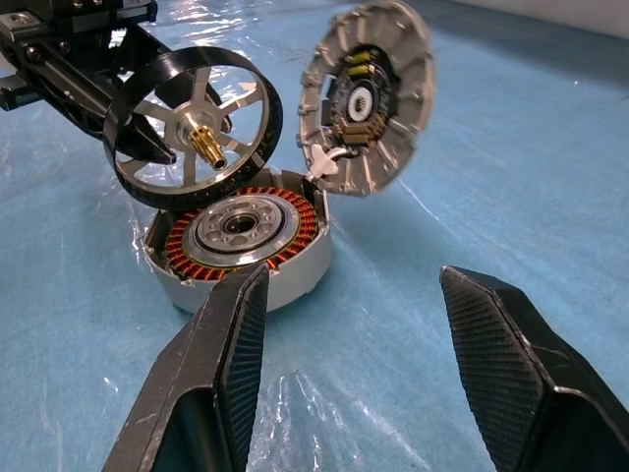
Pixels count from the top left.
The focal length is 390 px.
Which of the spot at (530, 325) and the housing at (241, 247) is the camera farther from? Reply in plain English. Of the two, the spot at (530, 325) and the housing at (241, 247), the farther is the housing at (241, 247).
How far back from the lens is the rotor at (194, 122)? Give it in millimeters. Reply in plain English. From the viewpoint of this photo, the rotor at (194, 122) is 171 mm away.
How far back is the spot at (216, 206) relative to the spot at (362, 456), as seen by the camera? Give it in millimeters. Reply in plain English. The front-to-back separation from the spot at (362, 456) back to the spot at (216, 206) is 67 mm.
Next: the spot at (130, 347) or the spot at (459, 199), which is closer to the camera? Reply in plain English. Of the spot at (459, 199) and the spot at (130, 347), the one nearer the lens is the spot at (130, 347).
